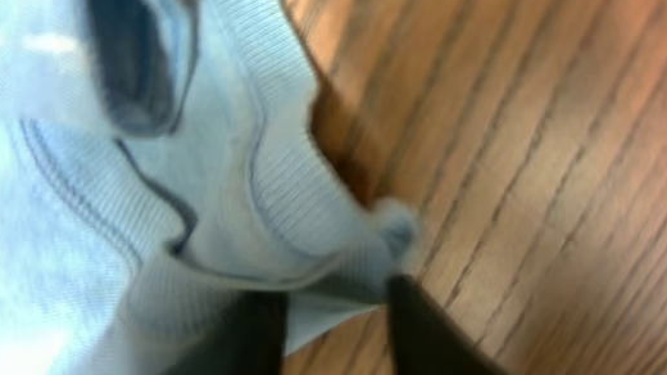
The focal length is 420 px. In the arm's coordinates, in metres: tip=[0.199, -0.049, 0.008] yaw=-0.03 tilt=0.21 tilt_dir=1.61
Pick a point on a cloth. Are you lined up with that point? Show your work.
Cloth: pixel (139, 195)
Going straight down, the gripper lands at: (335, 279)
Offset right in the picture ~ -0.049 m
Offset up in the picture ~ 0.020 m
Picture right, in the arm's axes = (cos(yaw), sin(yaw)) = (cos(-0.03), sin(-0.03)) = (1.000, -0.030)
Picture up, in the arm's axes = (-sin(yaw), cos(yaw)) = (0.030, 1.000)
Move = offset right * picture right + offset up * picture up = -0.049 * (1.000, -0.030) + 0.020 * (0.030, 1.000) = (-0.048, 0.021) m
New position = tip + move = (0.199, -0.049) + (-0.048, 0.021) = (0.151, -0.028) m
Distance to move = sqrt((-0.048)**2 + 0.021**2) = 0.052 m
Lined up (within 0.02 m)? 0.052 >= 0.02, so no
